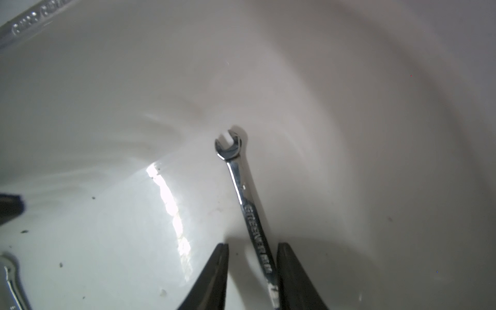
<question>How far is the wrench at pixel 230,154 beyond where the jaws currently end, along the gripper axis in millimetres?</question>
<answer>The wrench at pixel 230,154: 19 millimeters.</answer>
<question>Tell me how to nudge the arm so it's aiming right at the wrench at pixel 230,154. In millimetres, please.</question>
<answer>Approximately 10 millimeters to the left and 47 millimeters up.</answer>
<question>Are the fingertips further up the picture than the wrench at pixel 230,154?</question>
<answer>No.</answer>
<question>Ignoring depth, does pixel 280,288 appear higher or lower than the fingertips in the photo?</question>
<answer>Pixel 280,288 is lower in the photo.</answer>
